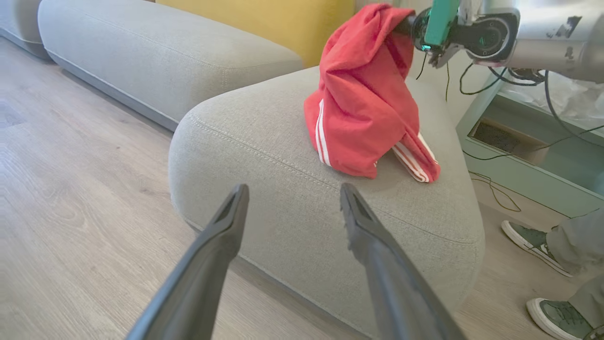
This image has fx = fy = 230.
<question>Compute the norm of the vector from the seat at pixel x=283, y=156 to the red garment at pixel x=363, y=108. In centimeters, please. Round it.</question>
<answer>13 centimeters</answer>
<question>So how far away from us is the seat at pixel x=283, y=156 in this picture (centimeters)? Round it.</question>
<answer>34 centimeters</answer>
<question>camera-to-point x=476, y=159 minus camera-to-red garment at pixel x=363, y=108 (centimeters)? Round it.</question>
<answer>96 centimeters</answer>
<question>Compare the depth of point x=165, y=232 and point x=373, y=154; which is closer to the camera?</question>
<answer>point x=373, y=154</answer>
<question>Work out how far point x=304, y=261 is from the camera's viewpoint. In centimeters, please. Round it.</question>
<answer>35 centimeters</answer>
<question>What depth does the camera see point x=252, y=95 at (centimeters)? Round it.</question>
<answer>45 centimeters</answer>
<question>For the log: distance between point x=95, y=302 and point x=143, y=279 (centimeters)? Round it.</question>
<answer>8 centimeters</answer>
<question>More than 100 centimeters between the camera and point x=143, y=279? (Y/N)</question>
<answer>N</answer>
